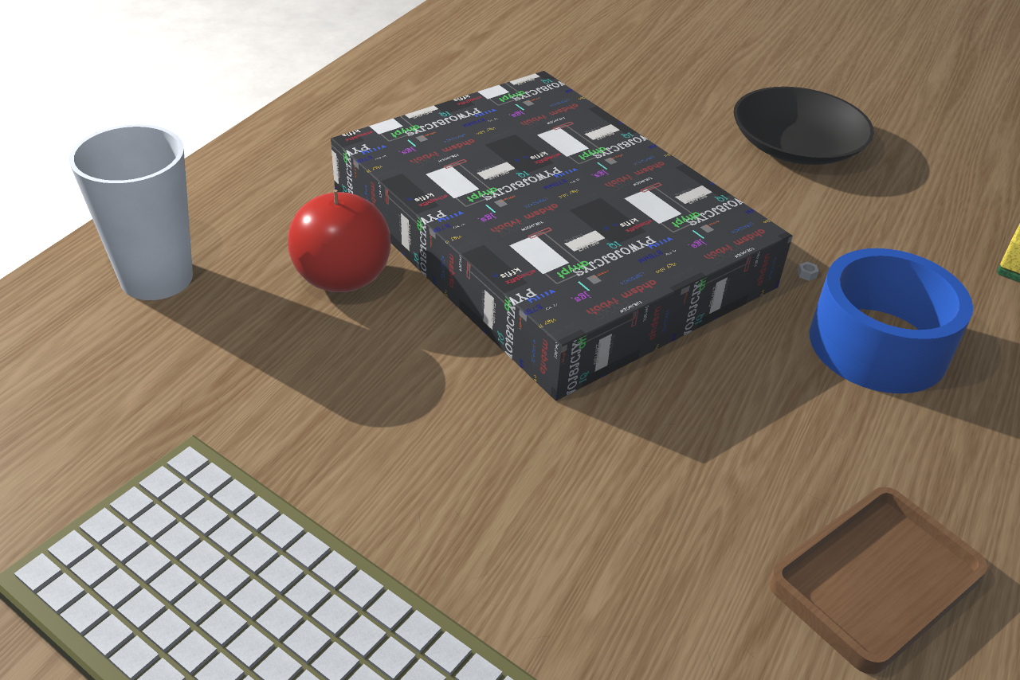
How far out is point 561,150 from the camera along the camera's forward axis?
77.6 centimetres

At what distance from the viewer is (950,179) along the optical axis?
2.823ft

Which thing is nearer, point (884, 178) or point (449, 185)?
point (449, 185)

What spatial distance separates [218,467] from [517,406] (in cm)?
18.3

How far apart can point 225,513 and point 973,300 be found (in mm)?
539

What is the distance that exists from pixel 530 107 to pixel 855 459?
0.382 m

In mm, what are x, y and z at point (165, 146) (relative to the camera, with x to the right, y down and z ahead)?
(-228, -128, 676)

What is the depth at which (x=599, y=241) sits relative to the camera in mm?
692

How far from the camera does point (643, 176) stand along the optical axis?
75.5 centimetres

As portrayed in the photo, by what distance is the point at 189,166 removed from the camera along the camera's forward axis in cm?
82.3

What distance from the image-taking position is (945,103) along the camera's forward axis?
3.145 feet

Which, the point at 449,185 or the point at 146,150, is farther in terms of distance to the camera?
the point at 449,185

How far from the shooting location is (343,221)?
26.50 inches

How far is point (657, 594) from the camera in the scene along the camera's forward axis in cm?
54.2

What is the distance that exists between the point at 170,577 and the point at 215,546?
0.093 feet

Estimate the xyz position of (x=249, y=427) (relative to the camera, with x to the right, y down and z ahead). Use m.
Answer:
(-0.158, 0.053, 0.617)

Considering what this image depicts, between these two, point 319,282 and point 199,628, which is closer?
point 199,628
